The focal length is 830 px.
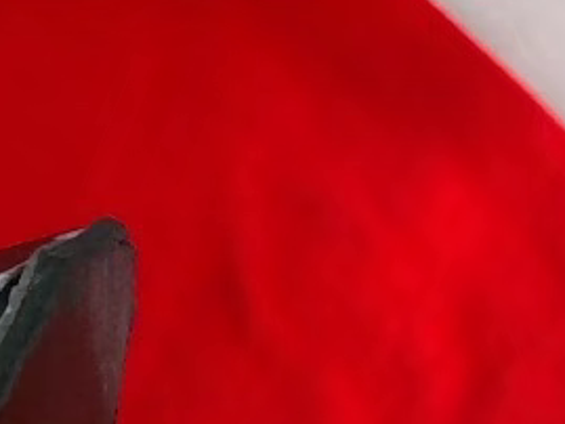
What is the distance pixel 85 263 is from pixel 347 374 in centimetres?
7.4

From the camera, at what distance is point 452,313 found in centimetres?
15.4

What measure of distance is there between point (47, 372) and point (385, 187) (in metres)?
0.100

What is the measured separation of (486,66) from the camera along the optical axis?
171mm

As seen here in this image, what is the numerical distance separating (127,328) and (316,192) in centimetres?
6.5

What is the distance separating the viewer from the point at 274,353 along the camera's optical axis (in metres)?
0.144

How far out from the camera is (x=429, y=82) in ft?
0.556

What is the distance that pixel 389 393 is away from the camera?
0.481 ft

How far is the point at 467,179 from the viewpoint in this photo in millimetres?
165

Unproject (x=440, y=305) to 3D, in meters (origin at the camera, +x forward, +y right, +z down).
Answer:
(0.154, 0.030, 0.017)

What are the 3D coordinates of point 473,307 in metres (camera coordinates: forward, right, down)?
(0.156, 0.036, 0.018)

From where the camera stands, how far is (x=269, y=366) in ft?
0.469

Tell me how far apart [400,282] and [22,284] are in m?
0.091

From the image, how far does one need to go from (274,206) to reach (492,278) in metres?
0.045

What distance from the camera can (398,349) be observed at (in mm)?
150

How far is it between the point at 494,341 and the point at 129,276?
3.19 inches

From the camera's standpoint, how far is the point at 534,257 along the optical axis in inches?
6.34

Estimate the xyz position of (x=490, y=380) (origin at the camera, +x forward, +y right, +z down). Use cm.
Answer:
(15.1, 3.8, 3.1)
